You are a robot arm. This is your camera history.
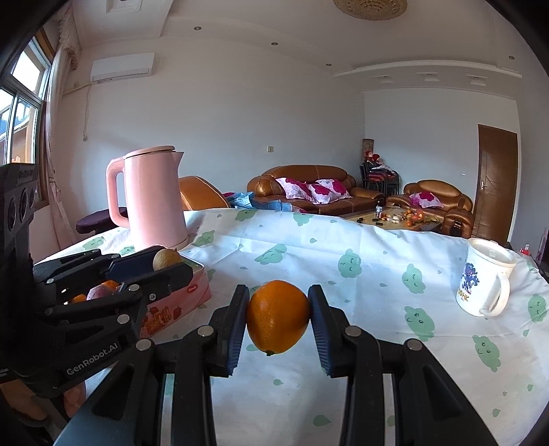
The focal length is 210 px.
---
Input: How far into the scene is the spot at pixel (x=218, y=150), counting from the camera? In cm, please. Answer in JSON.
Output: {"answer_cm": 247.9}
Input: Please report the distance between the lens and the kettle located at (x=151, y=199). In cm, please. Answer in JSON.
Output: {"answer_cm": 36.7}
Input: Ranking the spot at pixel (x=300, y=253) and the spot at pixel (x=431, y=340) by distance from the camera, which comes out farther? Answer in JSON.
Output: {"answer": "spot at pixel (x=300, y=253)"}
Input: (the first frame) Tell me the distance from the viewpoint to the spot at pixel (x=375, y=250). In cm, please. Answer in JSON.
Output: {"answer_cm": 35.6}
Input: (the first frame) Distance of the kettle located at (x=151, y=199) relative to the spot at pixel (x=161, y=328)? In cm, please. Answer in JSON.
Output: {"answer_cm": 26.7}
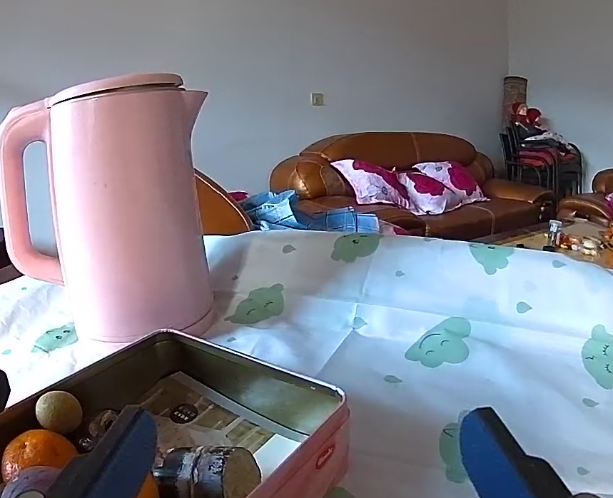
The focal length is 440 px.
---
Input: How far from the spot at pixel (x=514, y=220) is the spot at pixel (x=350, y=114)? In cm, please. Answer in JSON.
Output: {"answer_cm": 140.7}
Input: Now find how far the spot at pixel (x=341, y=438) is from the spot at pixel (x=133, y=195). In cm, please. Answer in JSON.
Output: {"answer_cm": 23.5}
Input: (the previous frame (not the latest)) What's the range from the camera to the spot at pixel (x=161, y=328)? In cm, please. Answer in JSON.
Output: {"answer_cm": 21.0}
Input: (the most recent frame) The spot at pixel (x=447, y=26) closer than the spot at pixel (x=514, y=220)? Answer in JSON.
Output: {"answer": false}
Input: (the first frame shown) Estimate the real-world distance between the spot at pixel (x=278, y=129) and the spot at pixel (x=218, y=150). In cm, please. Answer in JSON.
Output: {"answer_cm": 100.9}
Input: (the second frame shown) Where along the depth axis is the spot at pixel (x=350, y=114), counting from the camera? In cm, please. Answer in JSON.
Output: {"answer_cm": 312.7}
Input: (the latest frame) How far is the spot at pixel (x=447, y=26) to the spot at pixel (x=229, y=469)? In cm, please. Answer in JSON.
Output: {"answer_cm": 420.4}
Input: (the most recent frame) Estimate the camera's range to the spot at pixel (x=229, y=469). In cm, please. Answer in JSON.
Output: {"answer_cm": 17.1}
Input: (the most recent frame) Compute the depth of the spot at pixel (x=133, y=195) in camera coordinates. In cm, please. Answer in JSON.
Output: {"answer_cm": 32.0}
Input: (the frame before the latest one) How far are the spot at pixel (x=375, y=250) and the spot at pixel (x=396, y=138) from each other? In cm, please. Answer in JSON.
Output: {"answer_cm": 441.3}
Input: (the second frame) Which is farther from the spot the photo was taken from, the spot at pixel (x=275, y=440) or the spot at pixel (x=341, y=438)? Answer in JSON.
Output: {"answer": "spot at pixel (x=275, y=440)"}
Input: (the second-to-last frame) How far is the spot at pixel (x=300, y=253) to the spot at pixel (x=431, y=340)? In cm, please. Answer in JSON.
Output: {"answer_cm": 27.5}
